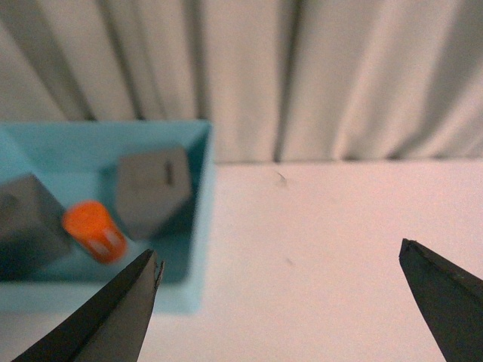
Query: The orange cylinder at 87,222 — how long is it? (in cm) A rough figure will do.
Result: 9 cm.
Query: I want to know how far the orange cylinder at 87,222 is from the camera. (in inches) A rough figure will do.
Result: I'd estimate 13 in.
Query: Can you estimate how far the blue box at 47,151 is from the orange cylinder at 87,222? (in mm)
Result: Roughly 191 mm in a straight line.
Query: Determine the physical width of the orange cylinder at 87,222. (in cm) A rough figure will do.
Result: 4 cm wide.
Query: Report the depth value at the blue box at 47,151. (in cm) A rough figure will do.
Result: It's 45 cm away.
